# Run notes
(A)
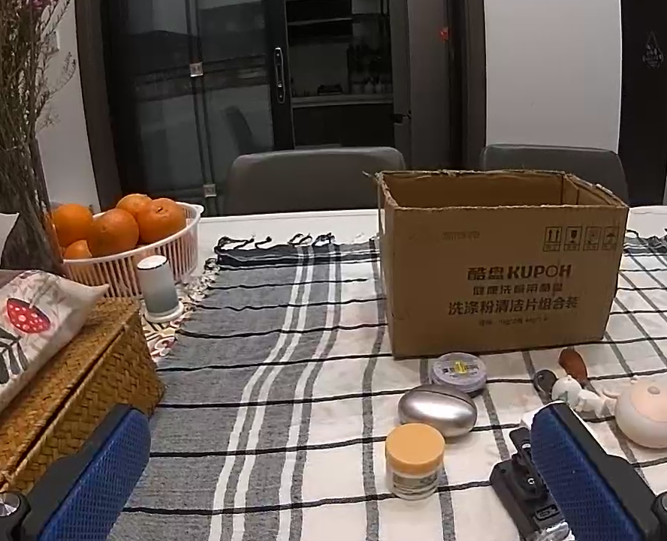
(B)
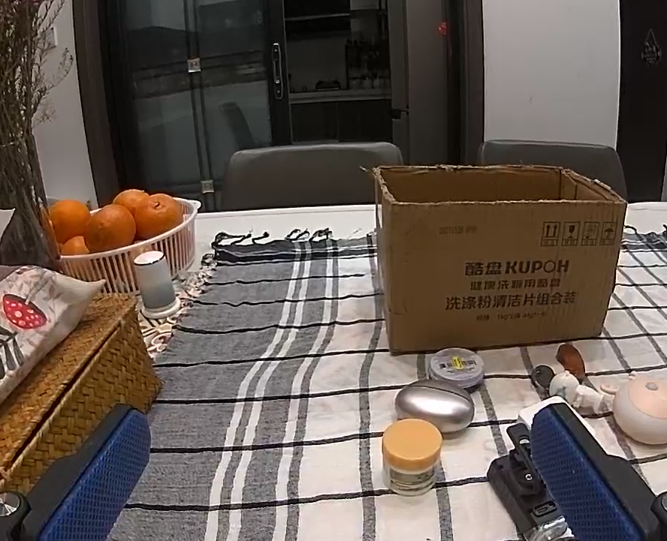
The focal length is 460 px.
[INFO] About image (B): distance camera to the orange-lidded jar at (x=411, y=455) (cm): 27.5
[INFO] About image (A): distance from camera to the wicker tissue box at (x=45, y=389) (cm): 26.6
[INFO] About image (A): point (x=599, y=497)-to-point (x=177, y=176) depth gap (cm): 177.2
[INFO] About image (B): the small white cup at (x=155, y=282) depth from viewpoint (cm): 52.1
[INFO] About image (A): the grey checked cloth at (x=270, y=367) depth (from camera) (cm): 44.1
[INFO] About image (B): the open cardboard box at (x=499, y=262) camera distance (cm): 38.8
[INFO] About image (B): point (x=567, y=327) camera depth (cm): 41.8
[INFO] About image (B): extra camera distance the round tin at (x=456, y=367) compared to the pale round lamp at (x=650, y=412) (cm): 9.8
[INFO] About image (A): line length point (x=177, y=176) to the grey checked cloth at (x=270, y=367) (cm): 160.1
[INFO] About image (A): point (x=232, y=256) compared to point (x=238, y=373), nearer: point (x=238, y=373)
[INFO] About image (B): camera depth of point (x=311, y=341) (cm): 47.0
